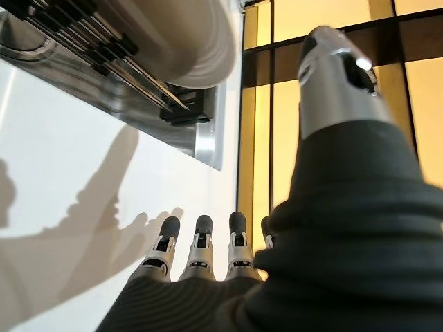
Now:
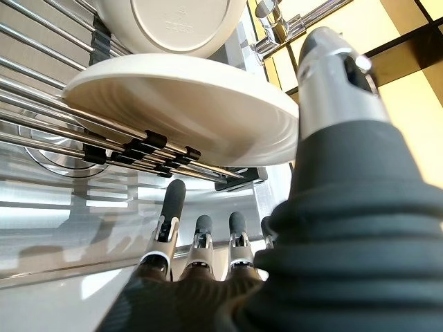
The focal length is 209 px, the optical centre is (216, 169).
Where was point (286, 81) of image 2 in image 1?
[261, 37]
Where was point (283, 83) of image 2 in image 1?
[257, 37]
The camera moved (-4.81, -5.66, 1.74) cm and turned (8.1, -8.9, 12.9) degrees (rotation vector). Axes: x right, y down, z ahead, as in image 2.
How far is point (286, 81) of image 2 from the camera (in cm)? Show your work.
In image 1: (261, 37)
Lens distortion: small
With the camera's turn undone = (261, 37) rotated by (-8.1, 8.9, -12.9) degrees = (264, 62)
Disparity in x = 264 - 286 = -22 px
Pixels from centre = 264 - 216 = 48 px
Depth = (focal length · move right - pixels from centre · move ahead) / disparity = (209 · (-4.81) - 48 · 1.74) / (-22) = (-1005.29 - 83.52) / (-22) = -1088.81 / (-22) = 49.5 cm
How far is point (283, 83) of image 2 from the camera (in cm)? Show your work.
In image 1: (257, 37)
Lens distortion: small
With the camera's turn undone = (257, 37) rotated by (-8.1, 8.9, -12.9) degrees = (261, 63)
Disparity in x = 261 - 283 = -22 px
Pixels from centre = 261 - 216 = 45 px
Depth = (focal length · move right - pixels from centre · move ahead) / disparity = (209 · (-4.81) - 45 · 1.74) / (-22) = (-1005.29 - 78.3) / (-22) = -1083.59 / (-22) = 49.3 cm
